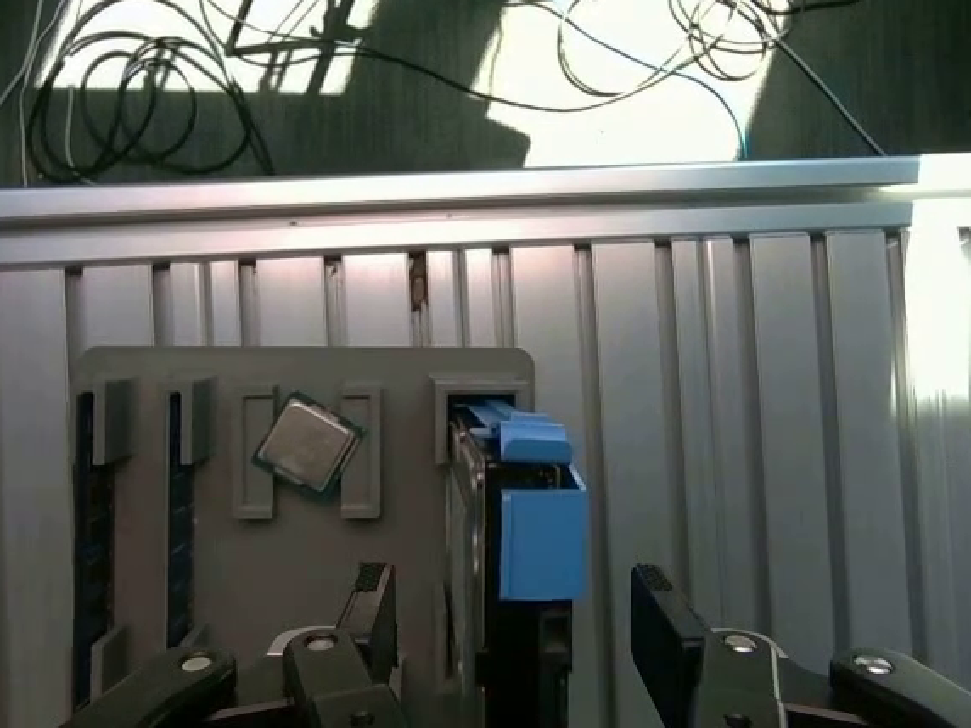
Query: please estimate depth for the processor chip
Result: 29.5 cm.
Query: For a two-finger grasp, how wide is the processor chip?
Result: 3.6 cm.
Query: Quick one: depth of the grey parts holder?
Result: 30.2 cm.
